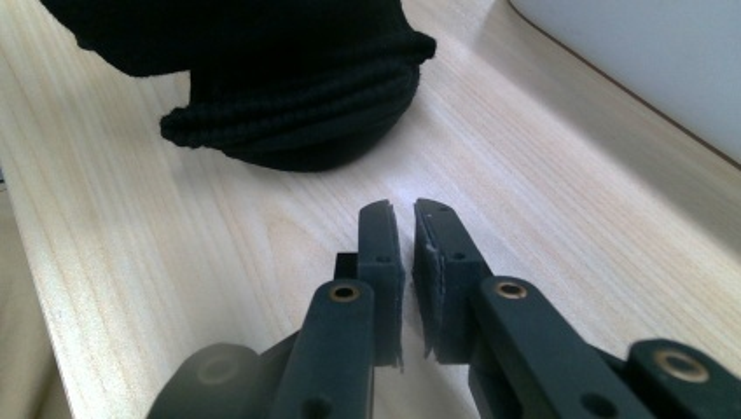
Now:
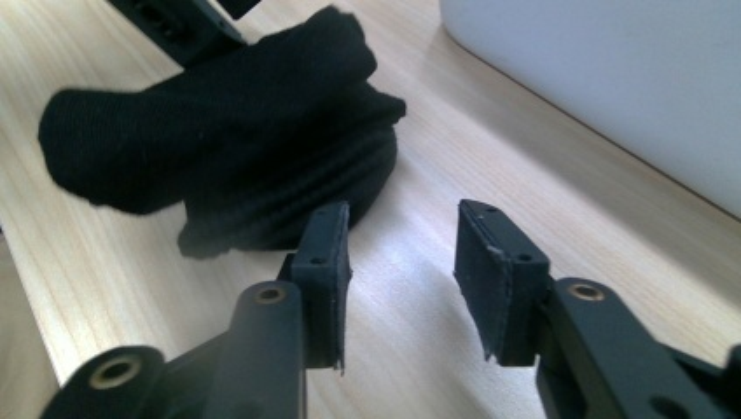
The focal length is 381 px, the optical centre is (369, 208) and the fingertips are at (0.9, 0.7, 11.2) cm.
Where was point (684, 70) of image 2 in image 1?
out of view
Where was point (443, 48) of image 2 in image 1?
[501, 17]
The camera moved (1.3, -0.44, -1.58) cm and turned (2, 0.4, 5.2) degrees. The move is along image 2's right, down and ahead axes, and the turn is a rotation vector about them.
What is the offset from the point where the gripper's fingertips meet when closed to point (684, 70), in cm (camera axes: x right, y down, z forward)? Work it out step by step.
Match in image 1: out of view, so can't triangulate
Estimated depth ≈ 10.9 cm
Right of the camera = (x − centre x) × depth / focal length = (684 − 369) × 10.9 / 381 = 9.0 cm
Down from the camera = (y − centre y) × depth / focal length = (70 − 208) × 10.9 / 381 = -3.9 cm
Offset = (right, down, depth) − fingertips = (9.0, -3.9, 10.9) − (0.9, 0.7, 11.2) = (8.1, -4.6, -0.3) cm
Between the fingers? no
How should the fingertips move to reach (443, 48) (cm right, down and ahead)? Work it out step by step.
Match in image 1: (501, 17)
Lens distortion: small
With the camera's turn undone = (501, 17) rotated by (-2, -0.4, -5.2) degrees = (479, 23)
Disparity in x = 479 − 443 = 36 px
Pixels from centre = 479 − 369 = 110 px
Depth = (focal length × move right − pixels from centre × move ahead) / disparity = (381 × 1.3 − 110 × (-1.58)) / 36 = (495.3 − (-173.8)) / 36 = 669.1 / 36 = 18.6 cm
Right of the camera = (x − centre x) × depth / focal length = (443 − 369) × 18.6 / 381 = 3.6 cm
Down from the camera = (y − centre y) × depth / focal length = (48 − 208) × 18.6 / 381 = -7.8 cm
Offset = (right, down, depth) − fingertips = (3.6, -7.8, 18.6) − (0.9, 0.7, 11.2) = (2.7, -8.5, 7.4) cm
Between the fingers? no
